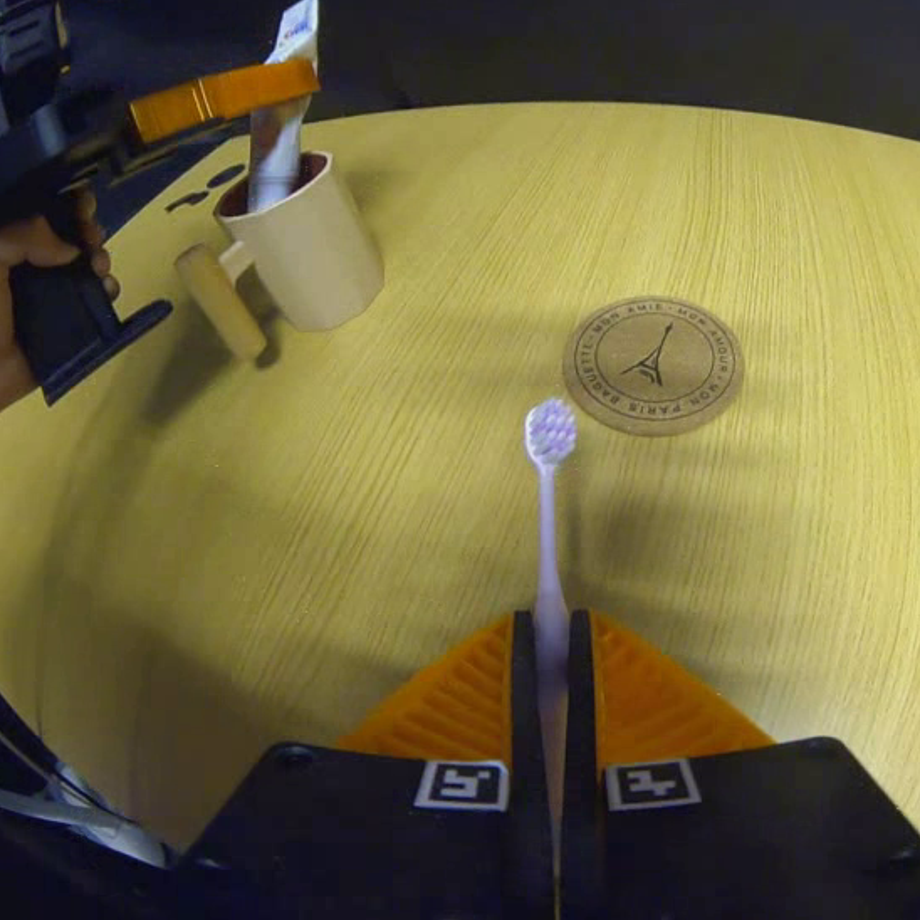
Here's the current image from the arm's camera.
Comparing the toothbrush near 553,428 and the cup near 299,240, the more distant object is the cup.
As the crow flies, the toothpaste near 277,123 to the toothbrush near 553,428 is 223 mm.
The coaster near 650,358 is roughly 88 mm across.
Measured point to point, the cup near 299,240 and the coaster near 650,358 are 195 mm apart.
